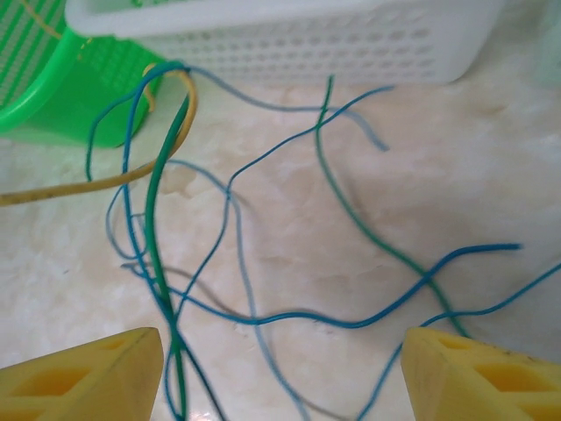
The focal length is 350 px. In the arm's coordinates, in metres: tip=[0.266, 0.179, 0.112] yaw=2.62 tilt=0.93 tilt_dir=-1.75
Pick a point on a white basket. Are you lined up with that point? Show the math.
White basket: at (269, 41)
Going straight down, the gripper lands at: (361, 351)
Error right in the image ~ -0.019 m
Error up in the image ~ 0.156 m
Image right, in the arm's axes = (cos(yaw), sin(yaw)) = (cos(2.62), sin(2.62)) = (-0.867, 0.498)
Image up, in the arm's axes = (-sin(yaw), cos(yaw)) = (-0.498, -0.867)
Move = error right * image right + error up * image up = -0.019 * (-0.867, 0.498) + 0.156 * (-0.498, -0.867) = (-0.061, -0.145) m
Goal = tip + move = (0.266, 0.179) + (-0.061, -0.145) = (0.205, 0.034) m
Distance to move = sqrt((-0.061)**2 + (-0.145)**2) = 0.157 m
Lined up (within 0.02 m)? 0.157 >= 0.02, so no
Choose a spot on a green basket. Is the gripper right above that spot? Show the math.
Green basket: at (57, 82)
Going straight down, the gripper lands at: (361, 351)
Error right in the image ~ -0.153 m
Error up in the image ~ 0.156 m
Image right, in the arm's axes = (cos(yaw), sin(yaw)) = (cos(2.62), sin(2.62)) = (-0.867, 0.498)
Image up, in the arm's axes = (-sin(yaw), cos(yaw)) = (-0.498, -0.867)
Move = error right * image right + error up * image up = -0.153 * (-0.867, 0.498) + 0.156 * (-0.498, -0.867) = (0.055, -0.211) m
Goal = tip + move = (0.266, 0.179) + (0.055, -0.211) = (0.321, -0.032) m
Distance to move = sqrt(0.055**2 + (-0.211)**2) = 0.218 m
Lined up (within 0.02 m)? 0.218 >= 0.02, so no
